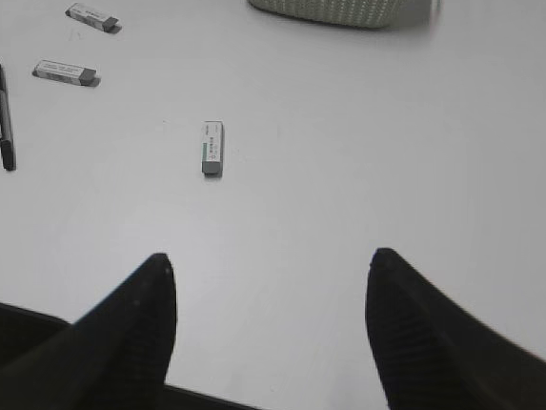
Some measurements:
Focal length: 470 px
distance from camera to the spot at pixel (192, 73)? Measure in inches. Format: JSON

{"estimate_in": 18}

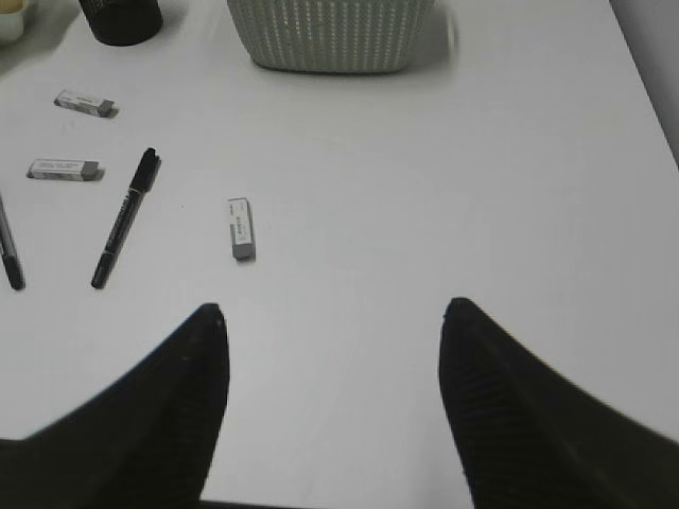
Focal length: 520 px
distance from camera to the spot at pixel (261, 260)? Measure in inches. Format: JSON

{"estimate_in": 16}

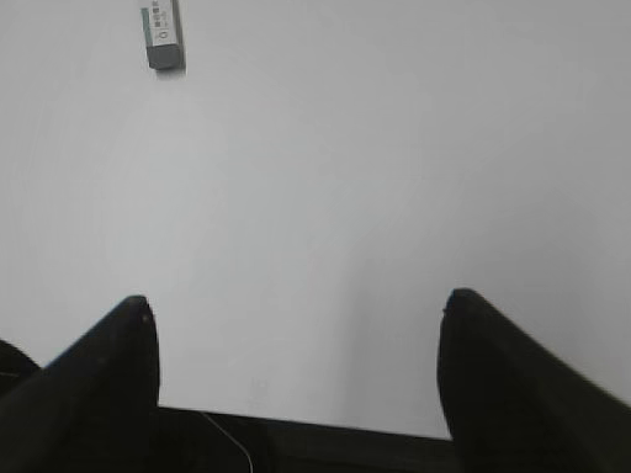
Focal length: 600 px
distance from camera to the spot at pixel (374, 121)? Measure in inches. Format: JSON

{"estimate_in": 12}

